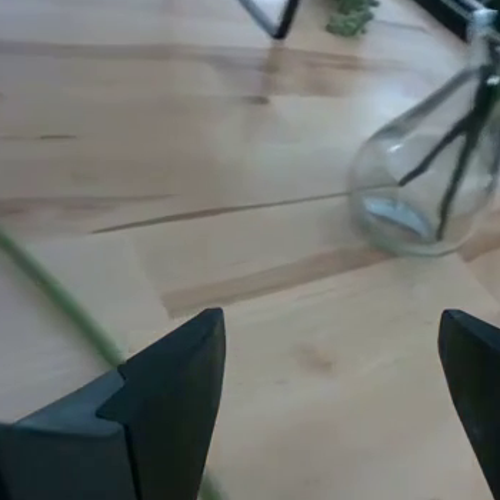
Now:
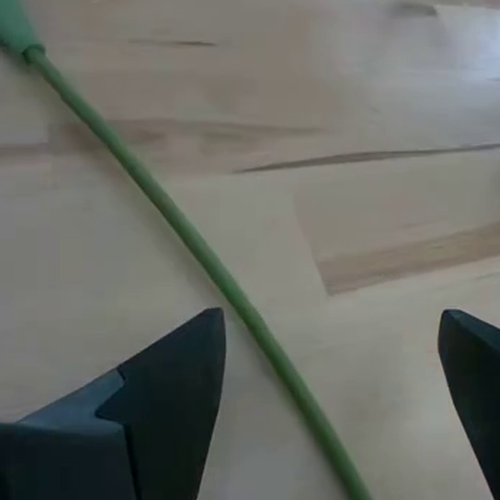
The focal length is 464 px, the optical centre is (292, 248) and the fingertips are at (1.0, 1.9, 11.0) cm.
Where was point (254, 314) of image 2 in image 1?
[107, 340]
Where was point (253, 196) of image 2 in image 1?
[105, 250]
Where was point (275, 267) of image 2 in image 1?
[124, 303]
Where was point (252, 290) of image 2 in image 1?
[103, 321]
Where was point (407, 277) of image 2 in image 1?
[240, 302]
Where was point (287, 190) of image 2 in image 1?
[136, 243]
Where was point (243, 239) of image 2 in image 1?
[96, 284]
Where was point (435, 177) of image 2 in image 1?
[263, 225]
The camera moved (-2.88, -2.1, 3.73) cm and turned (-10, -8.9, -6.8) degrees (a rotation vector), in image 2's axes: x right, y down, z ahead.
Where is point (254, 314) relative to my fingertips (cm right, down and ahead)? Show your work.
In image 1: (107, 340)
Lens distortion: small
Corrected for the turn = (107, 340) rotated by (10, 8.9, 6.8) degrees = (184, 239)
Parallax in y = 239 - 314 = -75 px
Pixels from centre = 239 - 248 = -9 px
Depth = (focal length · move down - pixels from centre · move ahead) / parallax = (464 · (-2.1) - (-9) · 3.73) / (-75) = (-974.4 - (-33.57)) / (-75) = -940.83 / (-75) = 12.5 cm
Right of the camera = (x - centre x) · depth / focal length = (254 - 292) · 12.5 / 464 = -1.0 cm
Down from the camera = (y - centre y) · depth / focal length = (314 - 248) · 12.5 / 464 = 1.8 cm
From the fingertips = (right, down, depth) - fingertips = (-1.0, 1.8, 12.5) - (1.0, 1.9, 11.0) = (-2.0, -0.1, 1.5) cm
Between the fingers? maybe
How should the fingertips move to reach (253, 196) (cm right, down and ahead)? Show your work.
In image 1: (105, 250)
Lens distortion: small
Corrected for the turn = (105, 250) rotated by (10, 8.9, 6.8) degrees = (188, 153)
Parallax in x = 188 - 253 = -65 px
Pixels from centre = 188 - 292 = -104 px
Depth = (focal length · move right - pixels from centre · move ahead) / parallax = (464 · (-2.88) - (-104) · 3.73) / (-65) = (-1336.32 - (-387.92)) / (-65) = -948.4 / (-65) = 14.6 cm
Right of the camera = (x - centre x) · depth / focal length = (253 - 292) · 14.6 / 464 = -1.2 cm
Down from the camera = (y - centre y) · depth / focal length = (196 - 248) · 14.6 / 464 = -1.6 cm
From the fingertips = (right, down, depth) - fingertips = (-1.2, -1.6, 14.6) - (1.0, 1.9, 11.0) = (-2.2, -3.5, 3.6) cm
Between the fingers? no
